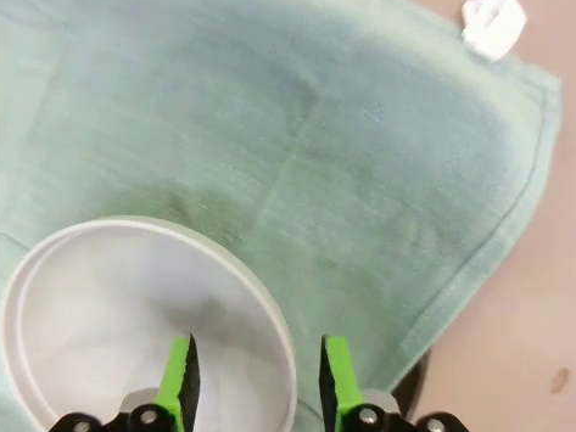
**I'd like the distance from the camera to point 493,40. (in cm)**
15.7 cm.

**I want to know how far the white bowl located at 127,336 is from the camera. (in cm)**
16.2 cm.

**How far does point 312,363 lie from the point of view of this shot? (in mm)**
188 mm.

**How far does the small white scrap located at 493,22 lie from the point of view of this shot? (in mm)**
157 mm.

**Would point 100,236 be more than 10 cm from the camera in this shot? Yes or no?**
Yes.

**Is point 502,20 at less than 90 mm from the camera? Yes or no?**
No.

